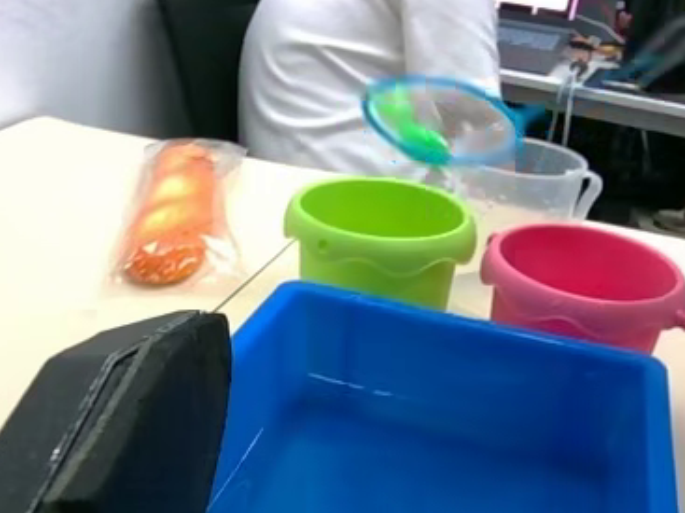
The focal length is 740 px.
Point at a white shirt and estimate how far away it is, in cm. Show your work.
Location: (370, 0)
Edges: (245, 49), (497, 49)
Apparent size = 497 - 245 = 252 px
Actual size ≈ 33.8 cm
Depth = focal length * actual size / apparent size = 740 * 33.8 / 252 = 99.3 cm
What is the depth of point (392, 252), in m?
0.398
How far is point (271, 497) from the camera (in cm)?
33.9
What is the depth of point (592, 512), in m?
0.353
